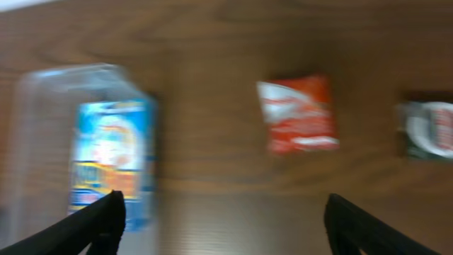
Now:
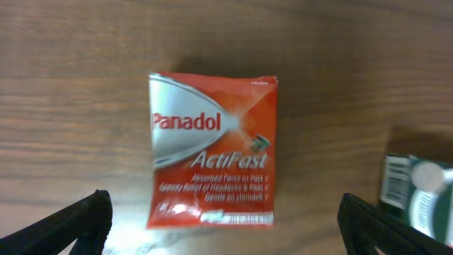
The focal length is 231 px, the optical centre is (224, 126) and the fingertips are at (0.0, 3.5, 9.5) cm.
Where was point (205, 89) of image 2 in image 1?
[288, 85]
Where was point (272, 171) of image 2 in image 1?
[331, 117]
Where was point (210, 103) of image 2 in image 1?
[292, 91]
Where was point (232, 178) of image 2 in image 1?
[311, 123]
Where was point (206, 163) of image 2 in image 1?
[296, 117]
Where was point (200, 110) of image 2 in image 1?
[288, 95]
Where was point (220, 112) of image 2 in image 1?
[298, 94]
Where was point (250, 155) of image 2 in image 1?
[318, 111]
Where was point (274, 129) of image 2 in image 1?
[329, 97]
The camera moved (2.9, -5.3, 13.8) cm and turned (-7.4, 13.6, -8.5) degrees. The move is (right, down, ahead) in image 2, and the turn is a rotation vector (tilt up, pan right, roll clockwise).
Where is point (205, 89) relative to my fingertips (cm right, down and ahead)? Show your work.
In image 1: (288, 85)
Lens distortion: small
With the camera's turn undone = (288, 85) rotated by (7.4, -13.6, 8.5) degrees = (240, 62)
Disparity in x = 240 − 205 = 35 px
Pixels from centre = 240 − 224 = 16 px
Depth = (focal length × move right − pixels from centre × move ahead) ÷ disparity = (231 × 2.9 − 16 × 13.8) ÷ 35 = (669.9 − 220.8) ÷ 35 = 449.1 ÷ 35 = 12.8 cm
Right of the camera = (x − centre x) × depth ÷ focal length = (205 − 224) × 12.8 ÷ 231 = -1.1 cm
Down from the camera = (y − centre y) × depth ÷ focal length = (89 − 126) × 12.8 ÷ 231 = -2.1 cm
Offset = (right, down, depth) − fingertips = (-1.1, -2.1, 12.8) − (0.0, 3.5, 9.5) = (-1.1, -5.6, 3.3) cm
Between the fingers? no
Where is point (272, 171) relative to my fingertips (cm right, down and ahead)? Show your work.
In image 1: (331, 117)
Lens distortion: small
With the camera's turn undone = (331, 117) rotated by (7.4, -13.6, 8.5) degrees = (273, 100)
Disparity in y = 100 − 171 = -71 px
Pixels from centre = 100 − 126 = -26 px
Depth = (focal length × move down − pixels from centre × move ahead) ÷ disparity = (231 × (-5.3) − (-26) × 13.8) ÷ (-71) = (-1224.3 − (-358.8)) ÷ (-71) = -865.5 ÷ (-71) = 12.2 cm
Right of the camera = (x − centre x) × depth ÷ focal length = (272 − 224) × 12.2 ÷ 231 = 2.5 cm
Down from the camera = (y − centre y) × depth ÷ focal length = (171 − 126) × 12.2 ÷ 231 = 2.4 cm
Offset = (right, down, depth) − fingertips = (2.5, 2.4, 12.2) − (0.0, 3.5, 9.5) = (2.5, -1.1, 2.7) cm
Between the fingers? no
